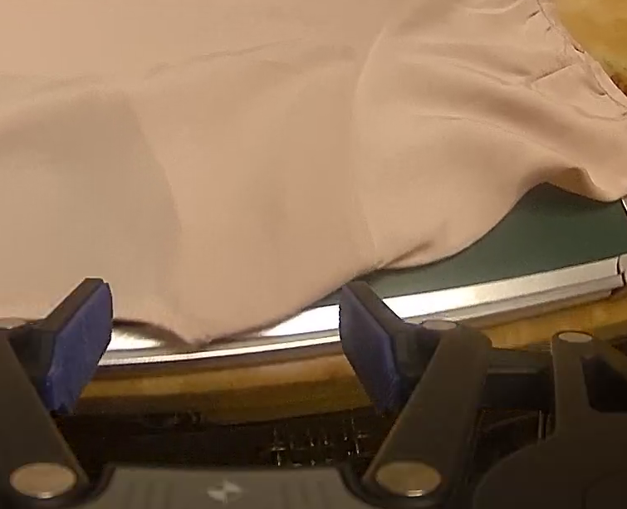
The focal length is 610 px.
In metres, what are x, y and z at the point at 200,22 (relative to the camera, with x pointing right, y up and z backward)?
(-0.064, 0.134, -0.338)

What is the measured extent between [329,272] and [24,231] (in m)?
0.136

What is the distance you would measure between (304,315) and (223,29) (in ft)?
0.578

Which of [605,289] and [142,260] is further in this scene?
[605,289]

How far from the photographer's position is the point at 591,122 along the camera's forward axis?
0.339 metres

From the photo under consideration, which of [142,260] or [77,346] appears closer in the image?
[77,346]

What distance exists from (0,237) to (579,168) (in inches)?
11.29

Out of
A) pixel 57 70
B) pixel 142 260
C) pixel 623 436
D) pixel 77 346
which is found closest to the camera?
pixel 623 436

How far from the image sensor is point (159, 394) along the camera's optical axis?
0.260m

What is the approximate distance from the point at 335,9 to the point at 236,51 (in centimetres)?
7.6

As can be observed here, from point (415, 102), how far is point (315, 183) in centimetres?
8.5

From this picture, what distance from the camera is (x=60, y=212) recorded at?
264 millimetres

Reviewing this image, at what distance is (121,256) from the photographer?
25.9cm

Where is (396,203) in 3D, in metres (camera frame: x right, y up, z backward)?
(0.039, 0.023, -0.291)

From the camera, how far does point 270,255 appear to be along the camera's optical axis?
10.55 inches

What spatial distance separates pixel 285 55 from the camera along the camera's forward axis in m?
0.332

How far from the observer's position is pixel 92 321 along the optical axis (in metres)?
0.112

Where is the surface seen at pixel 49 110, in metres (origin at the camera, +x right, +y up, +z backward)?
(-0.133, 0.071, -0.287)

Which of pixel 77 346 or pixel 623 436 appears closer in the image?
pixel 623 436

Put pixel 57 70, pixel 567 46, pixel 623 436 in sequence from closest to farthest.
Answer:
1. pixel 623 436
2. pixel 57 70
3. pixel 567 46

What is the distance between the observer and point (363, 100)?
0.320m

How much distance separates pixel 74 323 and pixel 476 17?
353mm

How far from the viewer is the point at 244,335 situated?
0.257 meters
